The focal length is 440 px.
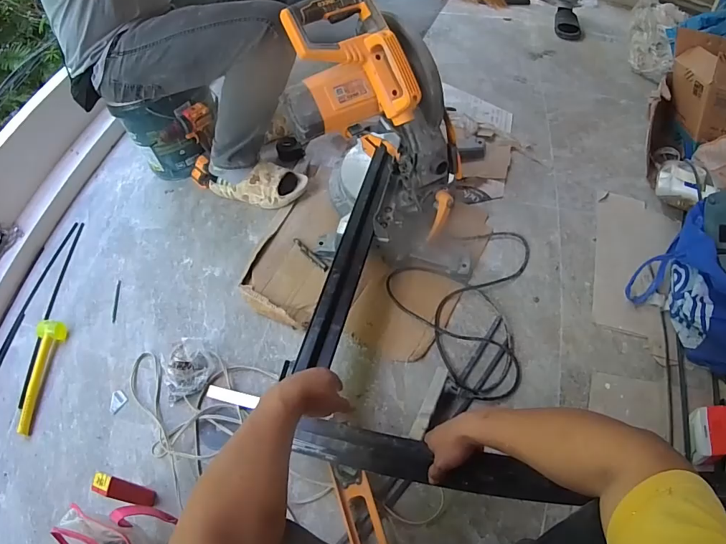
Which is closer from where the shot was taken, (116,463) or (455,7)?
(116,463)

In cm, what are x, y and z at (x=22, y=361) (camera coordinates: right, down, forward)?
(-87.1, 23.2, 86.8)

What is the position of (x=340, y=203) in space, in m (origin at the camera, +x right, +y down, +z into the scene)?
(-0.050, -0.153, 0.983)

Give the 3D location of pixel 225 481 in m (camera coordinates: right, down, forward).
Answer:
(-0.122, 0.190, 0.351)

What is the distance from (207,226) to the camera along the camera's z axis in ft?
3.499

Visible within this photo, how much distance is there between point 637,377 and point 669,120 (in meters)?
0.760

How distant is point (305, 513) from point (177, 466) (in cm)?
25.5

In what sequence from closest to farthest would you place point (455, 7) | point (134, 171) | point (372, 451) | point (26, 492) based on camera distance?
point (372, 451) → point (26, 492) → point (134, 171) → point (455, 7)

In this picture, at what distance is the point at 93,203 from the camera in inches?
46.86

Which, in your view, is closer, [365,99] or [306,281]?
[365,99]

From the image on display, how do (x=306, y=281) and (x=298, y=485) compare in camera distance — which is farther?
(x=306, y=281)

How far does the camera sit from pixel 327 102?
2.231 feet

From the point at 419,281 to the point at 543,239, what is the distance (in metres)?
0.303

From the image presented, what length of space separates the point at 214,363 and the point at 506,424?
57.1 centimetres

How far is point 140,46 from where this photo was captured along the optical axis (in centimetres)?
75.8

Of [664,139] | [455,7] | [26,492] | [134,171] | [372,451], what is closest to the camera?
[372,451]

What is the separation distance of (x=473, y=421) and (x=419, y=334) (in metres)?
0.345

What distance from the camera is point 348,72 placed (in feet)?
2.214

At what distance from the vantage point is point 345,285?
79.7cm

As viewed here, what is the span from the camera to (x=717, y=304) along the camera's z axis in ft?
2.065

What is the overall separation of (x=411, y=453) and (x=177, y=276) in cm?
68.9

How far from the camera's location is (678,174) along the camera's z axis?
819 millimetres

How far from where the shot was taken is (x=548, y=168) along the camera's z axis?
3.431 feet
